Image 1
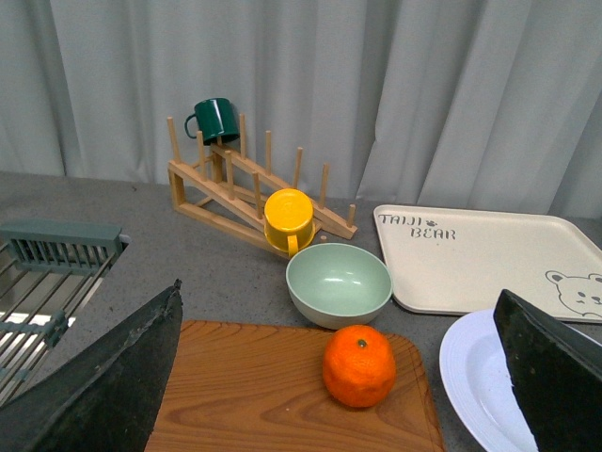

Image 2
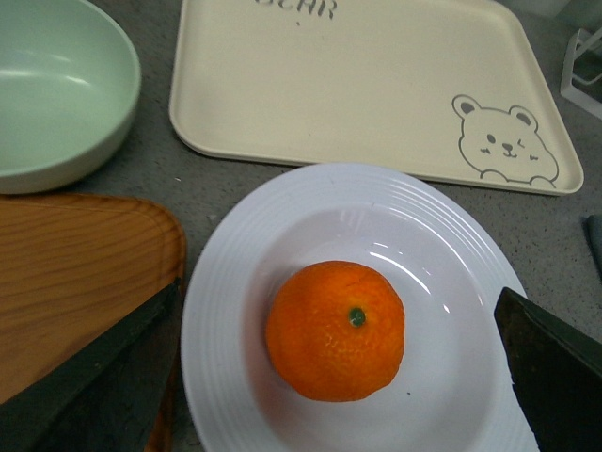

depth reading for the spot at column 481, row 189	337 millimetres.
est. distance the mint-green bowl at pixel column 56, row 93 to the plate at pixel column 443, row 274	291 millimetres.
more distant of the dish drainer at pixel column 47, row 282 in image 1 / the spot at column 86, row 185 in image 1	The spot at column 86, row 185 in image 1.
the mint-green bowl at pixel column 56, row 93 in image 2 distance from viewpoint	251 millimetres.
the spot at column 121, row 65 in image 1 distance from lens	667 millimetres.
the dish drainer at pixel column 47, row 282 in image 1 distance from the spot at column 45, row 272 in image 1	31 millimetres.
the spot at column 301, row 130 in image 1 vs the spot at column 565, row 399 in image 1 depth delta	625 millimetres.
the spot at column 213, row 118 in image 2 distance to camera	286 millimetres.
